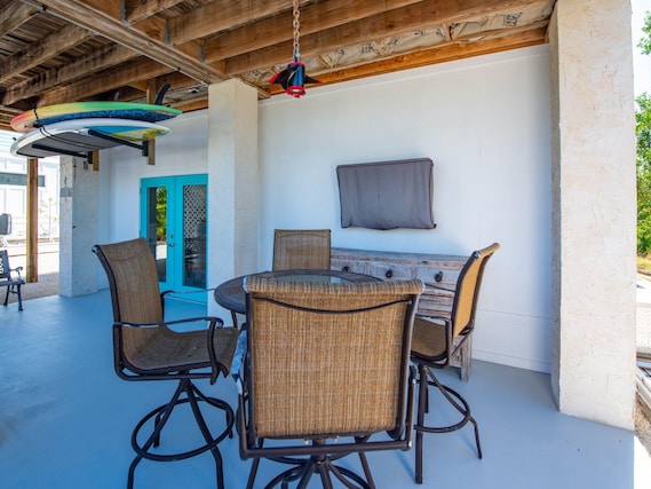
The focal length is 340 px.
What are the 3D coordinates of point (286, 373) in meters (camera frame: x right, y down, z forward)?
(-0.13, 0.44, 1.16)

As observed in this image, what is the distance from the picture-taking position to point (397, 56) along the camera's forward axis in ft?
12.9

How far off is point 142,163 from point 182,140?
1136 millimetres

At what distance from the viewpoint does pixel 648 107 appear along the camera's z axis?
23.4ft

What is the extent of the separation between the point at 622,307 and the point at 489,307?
3.99ft

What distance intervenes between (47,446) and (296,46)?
122 inches

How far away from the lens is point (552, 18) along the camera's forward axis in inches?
114

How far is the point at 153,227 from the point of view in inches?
245

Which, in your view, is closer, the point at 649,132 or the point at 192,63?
the point at 192,63

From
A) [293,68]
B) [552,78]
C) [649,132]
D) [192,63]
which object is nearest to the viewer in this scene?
[293,68]

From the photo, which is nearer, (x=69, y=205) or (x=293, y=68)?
(x=293, y=68)

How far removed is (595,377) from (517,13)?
119 inches

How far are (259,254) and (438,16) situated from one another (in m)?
3.52

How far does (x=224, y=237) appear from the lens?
415 centimetres

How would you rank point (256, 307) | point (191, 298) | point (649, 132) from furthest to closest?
point (649, 132)
point (191, 298)
point (256, 307)

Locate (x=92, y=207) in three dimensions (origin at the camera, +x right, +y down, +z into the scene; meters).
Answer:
(-4.40, -0.69, 6.22)

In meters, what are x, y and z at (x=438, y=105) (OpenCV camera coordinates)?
(1.22, -1.50, 3.76)

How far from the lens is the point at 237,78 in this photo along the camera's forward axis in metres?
4.19

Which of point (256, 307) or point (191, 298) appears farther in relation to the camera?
point (191, 298)

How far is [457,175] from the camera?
3699 mm

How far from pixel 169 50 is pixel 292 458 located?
12.7 ft

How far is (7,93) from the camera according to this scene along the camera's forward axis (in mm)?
5295

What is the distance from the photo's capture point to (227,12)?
304cm
